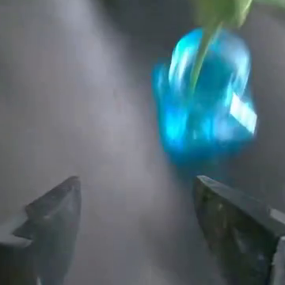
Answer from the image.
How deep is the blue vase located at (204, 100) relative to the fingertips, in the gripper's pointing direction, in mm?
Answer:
Approx. 65 mm.
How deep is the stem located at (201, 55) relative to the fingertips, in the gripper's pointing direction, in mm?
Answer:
Approx. 69 mm.
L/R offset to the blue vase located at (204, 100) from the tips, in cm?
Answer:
About 4.4 cm to the right.
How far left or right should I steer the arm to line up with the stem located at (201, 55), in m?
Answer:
Maybe 0.040 m to the right.
